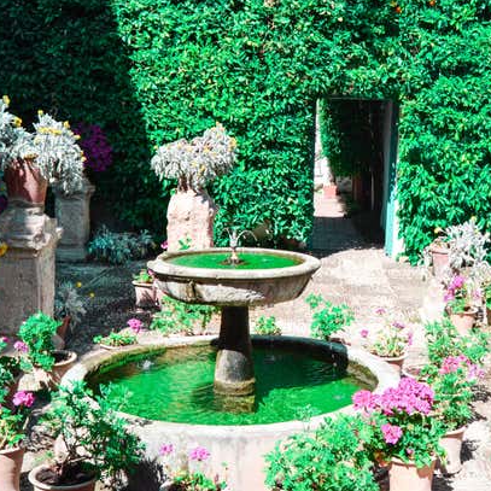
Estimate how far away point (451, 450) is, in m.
4.066
